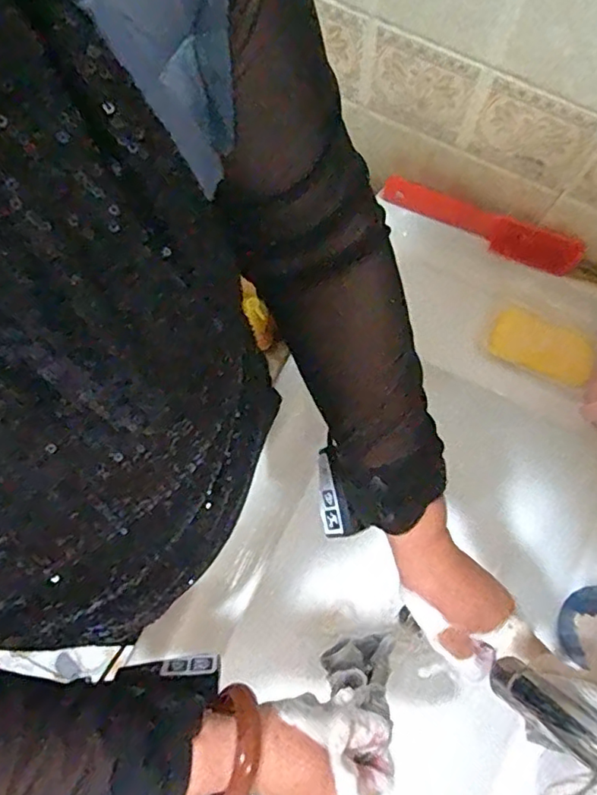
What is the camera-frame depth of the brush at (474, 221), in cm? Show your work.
Edges: (379, 192), (581, 262)
Physical span across the line of sight ≈ 22.0 cm
Span in the image = sqrt((581 - 379)^2 + (262 - 192)^2) = 214 px
Focal length ≈ 570 px
Depth = focal length * physical span / span in the image = 570 * 22.0 / 214 = 58.6 cm
